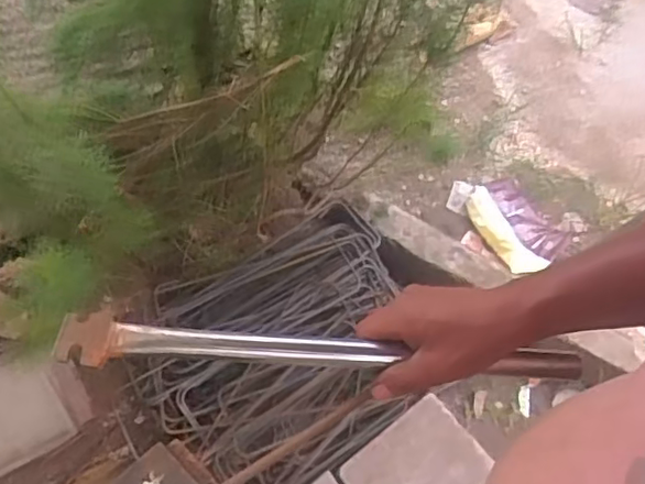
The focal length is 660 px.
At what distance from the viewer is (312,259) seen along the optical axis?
4.716 ft

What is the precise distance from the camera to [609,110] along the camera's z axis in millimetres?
1835

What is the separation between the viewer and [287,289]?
4.645ft

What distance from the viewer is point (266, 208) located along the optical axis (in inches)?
57.21

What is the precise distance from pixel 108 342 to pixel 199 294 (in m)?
0.91

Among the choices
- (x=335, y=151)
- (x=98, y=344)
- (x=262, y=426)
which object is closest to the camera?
(x=98, y=344)

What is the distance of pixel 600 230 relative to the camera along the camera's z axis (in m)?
1.64

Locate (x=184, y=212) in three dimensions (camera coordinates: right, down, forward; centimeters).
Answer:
(-29.1, -6.1, 138.8)

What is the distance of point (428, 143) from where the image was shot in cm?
169.7

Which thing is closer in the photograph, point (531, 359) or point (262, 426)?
point (531, 359)

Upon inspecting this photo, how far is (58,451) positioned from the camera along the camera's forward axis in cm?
127.2

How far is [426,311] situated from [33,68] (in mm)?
985

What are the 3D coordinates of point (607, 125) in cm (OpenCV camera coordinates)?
(77.9, -31.8, 180.3)

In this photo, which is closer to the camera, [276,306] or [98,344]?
[98,344]

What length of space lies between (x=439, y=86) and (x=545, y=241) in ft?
1.76

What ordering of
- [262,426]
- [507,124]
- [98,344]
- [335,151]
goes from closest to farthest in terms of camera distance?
1. [98,344]
2. [262,426]
3. [335,151]
4. [507,124]

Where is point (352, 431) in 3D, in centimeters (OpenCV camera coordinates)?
(6.1, 38.6, 133.7)

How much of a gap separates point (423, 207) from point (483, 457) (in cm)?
60.2

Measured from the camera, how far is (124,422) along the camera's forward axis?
1.31 m

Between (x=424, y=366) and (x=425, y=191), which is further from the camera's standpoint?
(x=425, y=191)

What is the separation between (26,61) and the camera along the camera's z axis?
45.95 inches

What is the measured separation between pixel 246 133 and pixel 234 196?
138 millimetres

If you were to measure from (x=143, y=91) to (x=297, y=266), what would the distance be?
48.0 cm
